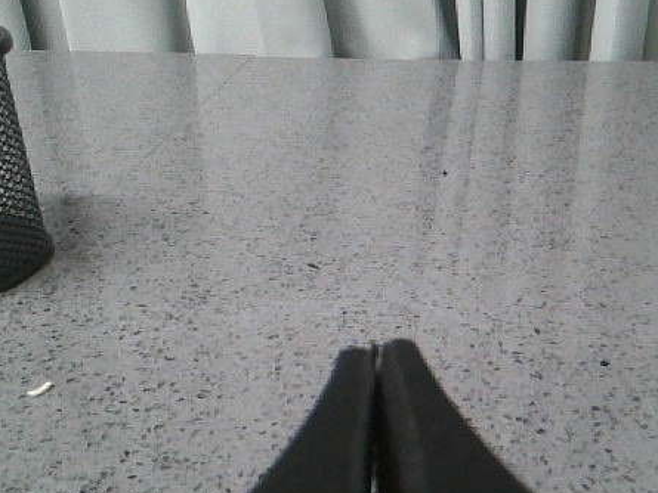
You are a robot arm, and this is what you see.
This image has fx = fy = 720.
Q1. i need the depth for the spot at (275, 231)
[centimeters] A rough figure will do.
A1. 35 cm

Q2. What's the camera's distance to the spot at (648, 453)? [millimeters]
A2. 214 mm

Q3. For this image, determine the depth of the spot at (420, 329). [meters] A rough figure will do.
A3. 0.27 m

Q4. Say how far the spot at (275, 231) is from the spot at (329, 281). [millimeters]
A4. 54 mm

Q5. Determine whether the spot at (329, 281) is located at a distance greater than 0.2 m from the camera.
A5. Yes

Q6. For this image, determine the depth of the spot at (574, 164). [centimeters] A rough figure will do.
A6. 40 cm

